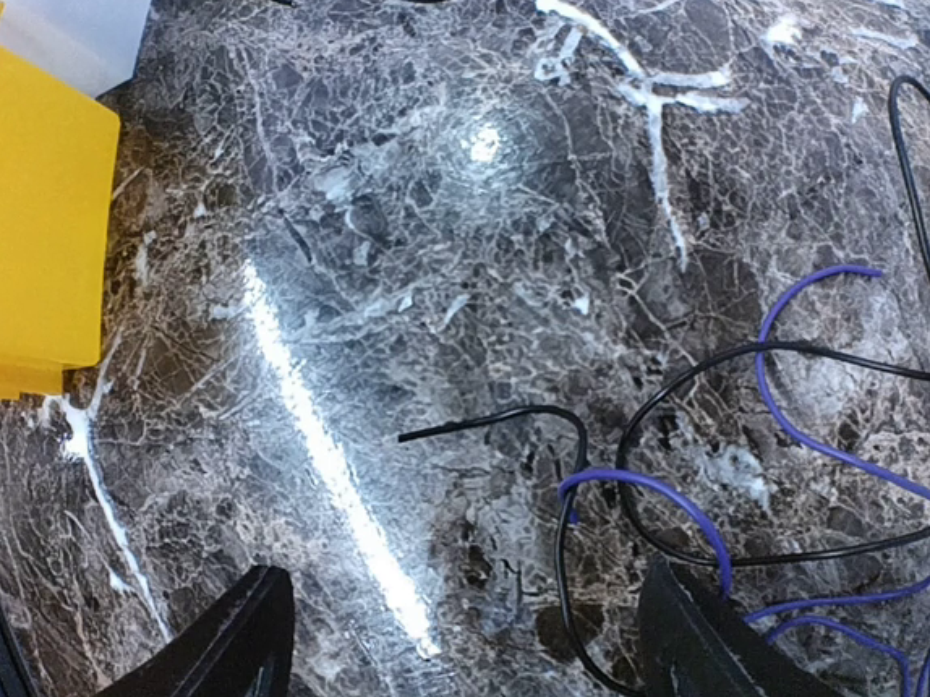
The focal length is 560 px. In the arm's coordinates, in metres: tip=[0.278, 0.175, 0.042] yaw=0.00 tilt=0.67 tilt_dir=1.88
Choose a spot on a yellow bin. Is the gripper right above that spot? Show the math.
Yellow bin: pixel (38, 143)
Going straight down, the gripper lands at: (499, 557)
Gap right in the image ≈ -0.147 m
Gap up in the image ≈ 0.118 m
Image right, in the arm's axes = (cos(yaw), sin(yaw)) = (cos(0.00), sin(0.00)) = (1.000, 0.000)
Image up, in the arm's axes = (-sin(yaw), cos(yaw)) = (0.000, 1.000)
Move = gap right * image right + gap up * image up = -0.147 * (1.000, 0.000) + 0.118 * (0.000, 1.000) = (-0.147, 0.118) m
New position = tip + move = (0.278, 0.175) + (-0.147, 0.118) = (0.131, 0.293) m
Distance to move = sqrt((-0.147)^2 + 0.118^2) = 0.189 m
Lined up (within 0.02 m)? 0.189 >= 0.02, so no
